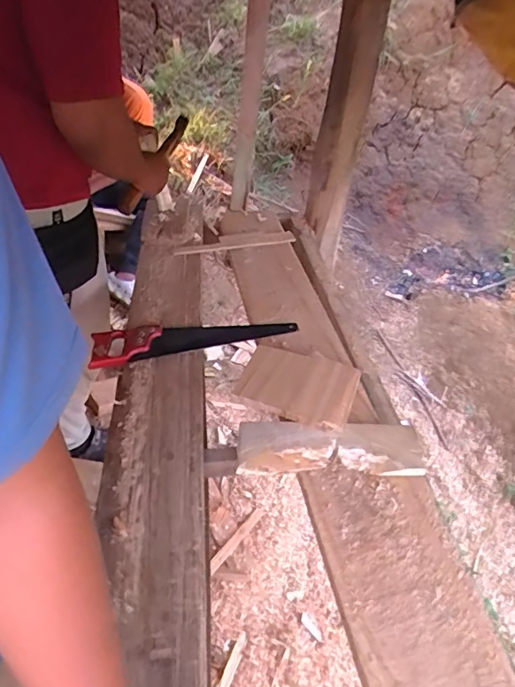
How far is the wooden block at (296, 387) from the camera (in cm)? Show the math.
Edges: (244, 369), (352, 405)
True span ~ 20.0 cm
Span in pixels = sqrt((352 - 244)**2 + (405 - 369)**2) = 114 px
Focal length ~ 490 px
Depth = focal length * true span / span in pixels = 490 * 20.0 / 114 = 86.0 cm
